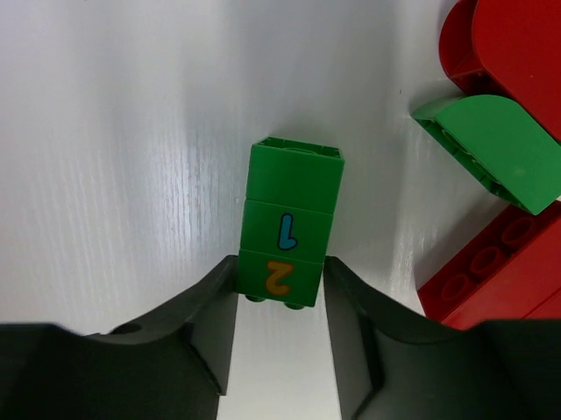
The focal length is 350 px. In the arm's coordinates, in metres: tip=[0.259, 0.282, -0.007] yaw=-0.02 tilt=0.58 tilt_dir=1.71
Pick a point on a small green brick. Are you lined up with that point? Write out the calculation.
Small green brick: pixel (264, 234)
Spot straight below the gripper: (280, 264)
Offset right in the picture ~ -0.003 m
Offset up in the picture ~ 0.020 m
Picture right, in the arm's axes = (cos(yaw), sin(yaw)) = (cos(-0.02), sin(-0.02)) = (1.000, -0.020)
Picture up, in the arm's axes = (-sin(yaw), cos(yaw)) = (0.020, 1.000)
Move = offset right * picture right + offset up * picture up = -0.003 * (1.000, -0.020) + 0.020 * (0.020, 1.000) = (-0.003, 0.020) m
Goal = tip + move = (0.259, 0.282) + (-0.003, 0.020) = (0.256, 0.302) m
Distance to move = sqrt((-0.003)**2 + 0.020**2) = 0.02022 m
Lined up (within 0.02 m)? 0.02022 >= 0.02, so no
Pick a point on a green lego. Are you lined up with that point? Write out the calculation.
Green lego: pixel (487, 131)
Spot straight below the gripper: (280, 264)
Offset right in the picture ~ 0.068 m
Offset up in the picture ~ 0.056 m
Picture right, in the arm's axes = (cos(yaw), sin(yaw)) = (cos(-0.02), sin(-0.02)) = (1.000, -0.020)
Picture up, in the arm's axes = (-sin(yaw), cos(yaw)) = (0.020, 1.000)
Move = offset right * picture right + offset up * picture up = 0.068 * (1.000, -0.020) + 0.056 * (0.020, 1.000) = (0.069, 0.055) m
Goal = tip + move = (0.259, 0.282) + (0.069, 0.055) = (0.328, 0.337) m
Distance to move = sqrt(0.069**2 + 0.055**2) = 0.088 m
Lined up (within 0.02 m)? 0.088 >= 0.02, so no
